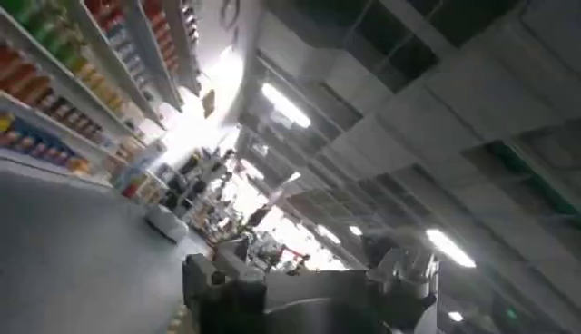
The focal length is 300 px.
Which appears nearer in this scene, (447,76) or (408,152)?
(447,76)

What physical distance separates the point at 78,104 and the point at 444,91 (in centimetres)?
374.6

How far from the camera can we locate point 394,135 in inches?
199.42

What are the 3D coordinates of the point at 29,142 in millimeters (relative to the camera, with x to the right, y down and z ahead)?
(-1854, -206, 2058)

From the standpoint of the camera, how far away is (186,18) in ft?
8.49

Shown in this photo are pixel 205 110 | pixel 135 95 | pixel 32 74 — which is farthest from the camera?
pixel 205 110

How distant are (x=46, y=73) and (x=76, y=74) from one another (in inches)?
6.33

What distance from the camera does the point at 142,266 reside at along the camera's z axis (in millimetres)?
2501

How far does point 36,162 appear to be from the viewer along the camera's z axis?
2271 mm

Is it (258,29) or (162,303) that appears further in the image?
(258,29)

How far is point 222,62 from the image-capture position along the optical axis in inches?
199.01

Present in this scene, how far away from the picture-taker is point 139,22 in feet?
7.20

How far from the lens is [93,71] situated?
2.14 m

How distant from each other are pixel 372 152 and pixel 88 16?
212.69 inches

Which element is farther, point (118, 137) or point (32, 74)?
point (118, 137)

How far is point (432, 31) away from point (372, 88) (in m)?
1.65

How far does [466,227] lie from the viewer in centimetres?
637.3

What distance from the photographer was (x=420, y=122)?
4.36 meters

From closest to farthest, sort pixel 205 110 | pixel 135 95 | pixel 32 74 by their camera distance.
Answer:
1. pixel 32 74
2. pixel 135 95
3. pixel 205 110

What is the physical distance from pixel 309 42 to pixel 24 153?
384.1 centimetres

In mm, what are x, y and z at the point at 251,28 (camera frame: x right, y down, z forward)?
(-693, -2424, 5007)

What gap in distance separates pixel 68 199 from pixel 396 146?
15.747ft

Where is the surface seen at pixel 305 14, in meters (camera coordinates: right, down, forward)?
(0.204, -2.508, 4.698)
